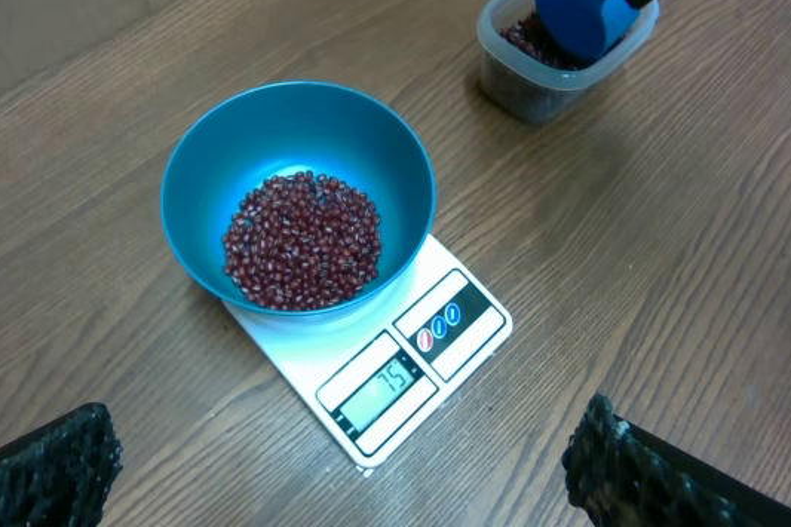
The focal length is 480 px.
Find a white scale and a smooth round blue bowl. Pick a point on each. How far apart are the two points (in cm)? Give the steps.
White scale: pixel (374, 361), depth ≈ 33.2 cm
Smooth round blue bowl: pixel (293, 126), depth ≈ 35.7 cm
Offset in the image plane ≈ 17.8 cm
Depth offset = 35.7 − 33.2 = 2.5 cm
Distance = √(offset in the image plane² + depth offset²) = √(17.8² + 2.5²) = 18.0 cm
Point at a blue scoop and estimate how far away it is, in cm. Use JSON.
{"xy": [589, 20], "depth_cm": 37.9}
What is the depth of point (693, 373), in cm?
35.4
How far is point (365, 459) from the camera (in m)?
0.31
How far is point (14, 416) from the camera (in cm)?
32.9
